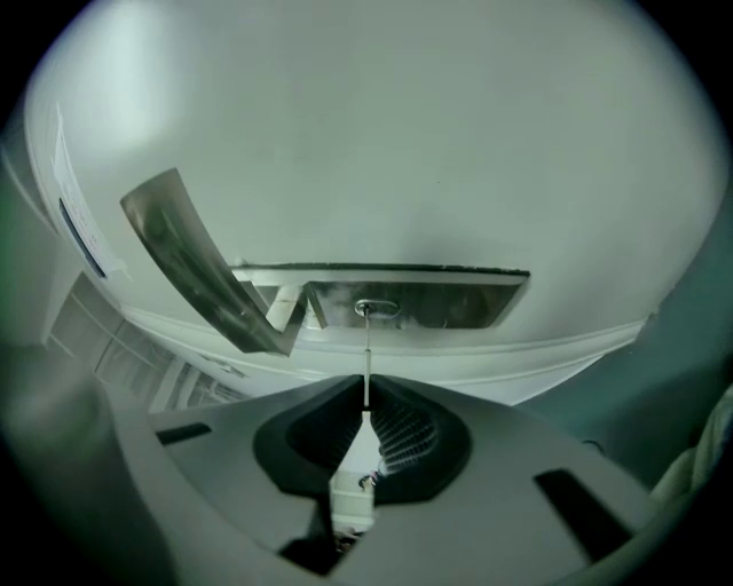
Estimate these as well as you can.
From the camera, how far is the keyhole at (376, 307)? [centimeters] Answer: 13.7 cm
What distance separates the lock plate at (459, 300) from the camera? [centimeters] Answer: 12.8 cm
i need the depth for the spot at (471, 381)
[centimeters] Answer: 25.3 cm
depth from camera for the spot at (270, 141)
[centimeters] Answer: 6.6 cm
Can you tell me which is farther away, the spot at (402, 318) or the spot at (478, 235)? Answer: The spot at (402, 318)
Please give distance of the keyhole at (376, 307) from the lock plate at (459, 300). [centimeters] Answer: 6.7 cm
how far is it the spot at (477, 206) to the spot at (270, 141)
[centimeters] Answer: 11.8 cm
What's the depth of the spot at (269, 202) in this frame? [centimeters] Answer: 9.1 cm
